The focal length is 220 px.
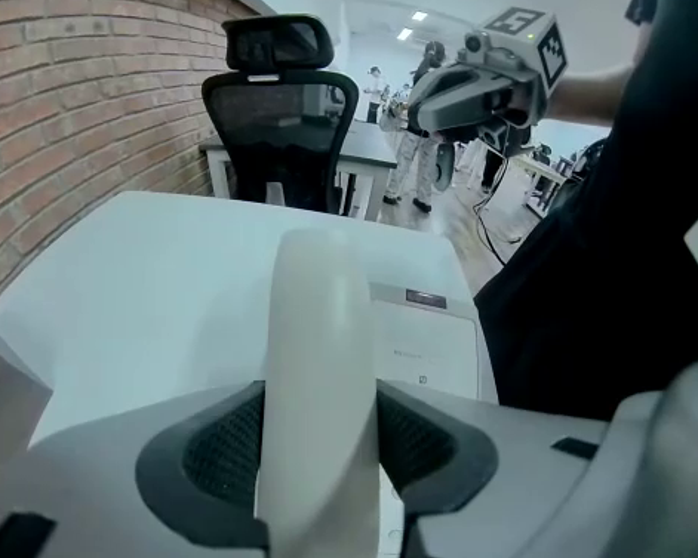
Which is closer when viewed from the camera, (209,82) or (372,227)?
(372,227)

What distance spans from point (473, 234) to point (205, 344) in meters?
2.472

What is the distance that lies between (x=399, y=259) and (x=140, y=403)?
0.385 m

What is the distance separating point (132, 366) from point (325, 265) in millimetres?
243

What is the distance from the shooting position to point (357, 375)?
9.2 cm

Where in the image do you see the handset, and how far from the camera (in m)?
(320, 407), 0.080 m

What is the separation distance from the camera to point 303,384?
8.4cm

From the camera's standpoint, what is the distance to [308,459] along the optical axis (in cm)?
6.9

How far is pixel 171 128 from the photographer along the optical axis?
0.537m

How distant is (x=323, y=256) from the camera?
114 mm

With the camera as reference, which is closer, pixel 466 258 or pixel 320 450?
pixel 320 450

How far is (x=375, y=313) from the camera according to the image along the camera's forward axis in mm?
190

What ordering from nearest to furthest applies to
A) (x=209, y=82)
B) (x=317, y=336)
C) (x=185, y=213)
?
1. (x=317, y=336)
2. (x=185, y=213)
3. (x=209, y=82)

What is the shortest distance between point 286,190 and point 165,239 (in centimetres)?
55.5

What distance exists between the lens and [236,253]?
31.1 centimetres

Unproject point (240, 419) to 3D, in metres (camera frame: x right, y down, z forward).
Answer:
(-0.036, 0.050, 0.066)

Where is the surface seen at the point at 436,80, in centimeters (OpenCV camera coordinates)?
(9.7, -20.2, 18.0)

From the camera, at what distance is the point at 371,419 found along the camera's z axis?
8.5cm
